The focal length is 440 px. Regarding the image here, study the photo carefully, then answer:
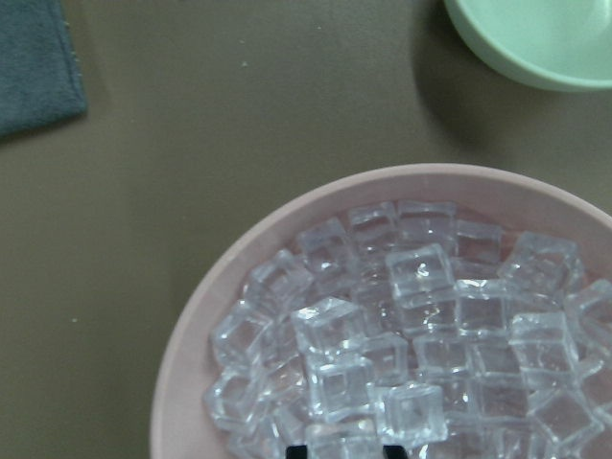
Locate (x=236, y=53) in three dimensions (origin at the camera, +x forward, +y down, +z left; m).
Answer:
(0.253, -0.101, 0.040)

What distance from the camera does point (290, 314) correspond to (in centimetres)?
19.7

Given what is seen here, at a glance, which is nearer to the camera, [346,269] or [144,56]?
[346,269]

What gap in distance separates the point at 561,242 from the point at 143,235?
0.698 ft

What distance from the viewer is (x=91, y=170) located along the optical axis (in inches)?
10.23

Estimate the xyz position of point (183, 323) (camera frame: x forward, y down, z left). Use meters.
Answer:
(0.157, 0.033, 0.043)

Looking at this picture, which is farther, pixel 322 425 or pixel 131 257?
pixel 131 257

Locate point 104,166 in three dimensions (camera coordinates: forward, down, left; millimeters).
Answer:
(259, -37, 118)

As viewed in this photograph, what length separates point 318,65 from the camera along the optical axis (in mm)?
250

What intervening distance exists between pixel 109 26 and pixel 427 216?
212mm

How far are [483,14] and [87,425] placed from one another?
32.5 centimetres

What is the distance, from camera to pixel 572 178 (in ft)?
0.794

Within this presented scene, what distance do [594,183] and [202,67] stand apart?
0.746ft

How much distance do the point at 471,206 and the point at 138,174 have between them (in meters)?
0.183

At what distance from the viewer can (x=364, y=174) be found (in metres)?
0.150

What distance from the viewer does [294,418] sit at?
0.201 metres

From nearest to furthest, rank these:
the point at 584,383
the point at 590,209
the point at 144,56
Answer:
the point at 590,209 → the point at 584,383 → the point at 144,56

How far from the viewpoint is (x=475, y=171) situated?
0.480 feet

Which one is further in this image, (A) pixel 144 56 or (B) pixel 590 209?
(A) pixel 144 56

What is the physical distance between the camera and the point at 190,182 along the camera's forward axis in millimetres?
256

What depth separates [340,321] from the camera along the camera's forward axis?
198 millimetres

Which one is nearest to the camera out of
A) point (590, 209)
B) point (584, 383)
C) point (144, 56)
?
point (590, 209)

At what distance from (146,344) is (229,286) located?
4.64 inches
